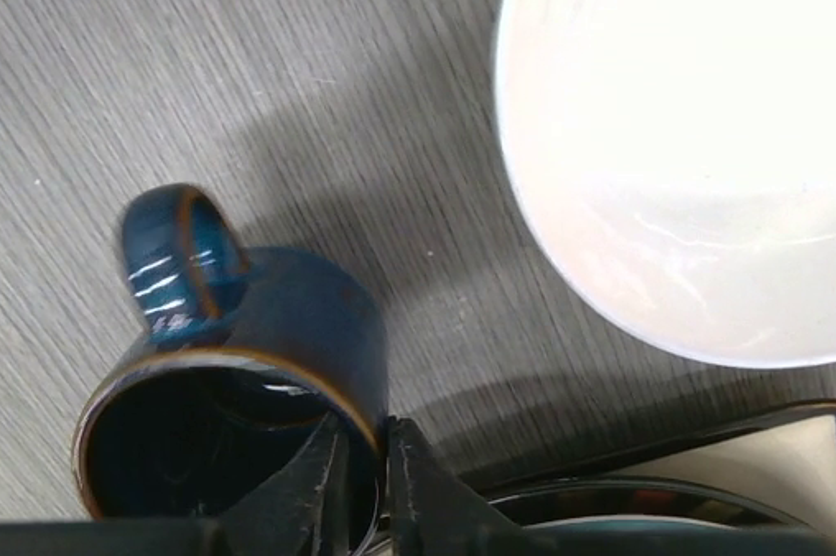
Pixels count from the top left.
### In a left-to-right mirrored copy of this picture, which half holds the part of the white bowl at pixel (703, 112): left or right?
Left.

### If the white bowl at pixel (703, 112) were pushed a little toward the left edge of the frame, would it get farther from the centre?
No.

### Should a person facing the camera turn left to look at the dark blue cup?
No.

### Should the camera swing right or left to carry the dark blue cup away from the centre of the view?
Right.

